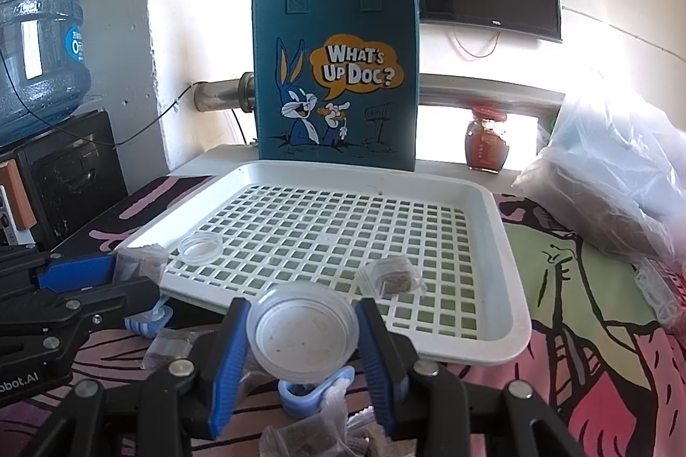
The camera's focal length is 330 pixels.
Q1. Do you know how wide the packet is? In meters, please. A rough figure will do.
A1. 0.03 meters

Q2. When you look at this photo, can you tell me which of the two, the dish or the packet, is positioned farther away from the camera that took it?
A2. The dish

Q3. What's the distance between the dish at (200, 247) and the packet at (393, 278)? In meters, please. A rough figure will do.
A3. 0.17 meters

